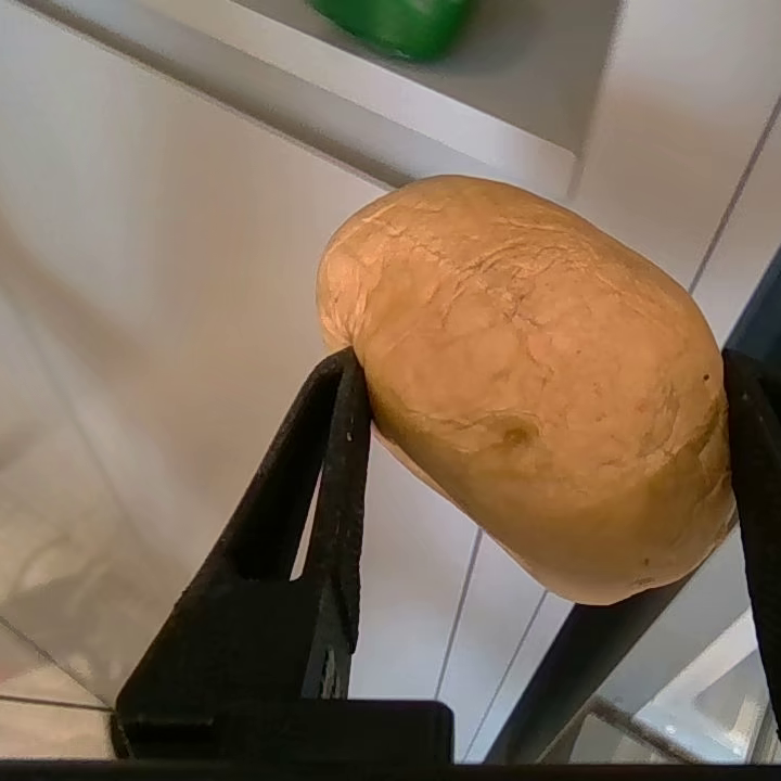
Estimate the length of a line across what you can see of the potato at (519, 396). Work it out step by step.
Actual size ≈ 5.1 cm
Opposite edges: (437, 492), (642, 256)
Apparent size = √((642 - 437)² + (492 - 256)²) = 313 px
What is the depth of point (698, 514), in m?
0.11
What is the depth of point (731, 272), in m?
0.23
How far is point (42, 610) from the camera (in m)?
1.15
